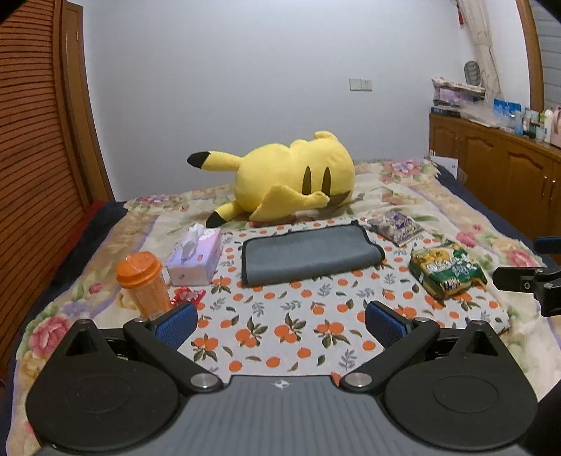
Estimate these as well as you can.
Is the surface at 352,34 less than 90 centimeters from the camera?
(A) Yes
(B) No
B
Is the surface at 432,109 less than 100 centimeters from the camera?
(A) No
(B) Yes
A
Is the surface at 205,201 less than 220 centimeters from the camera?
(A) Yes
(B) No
A
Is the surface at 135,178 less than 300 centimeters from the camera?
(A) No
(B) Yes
B
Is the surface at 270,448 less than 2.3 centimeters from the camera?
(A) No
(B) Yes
A
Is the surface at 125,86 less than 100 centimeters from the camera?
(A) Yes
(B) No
B
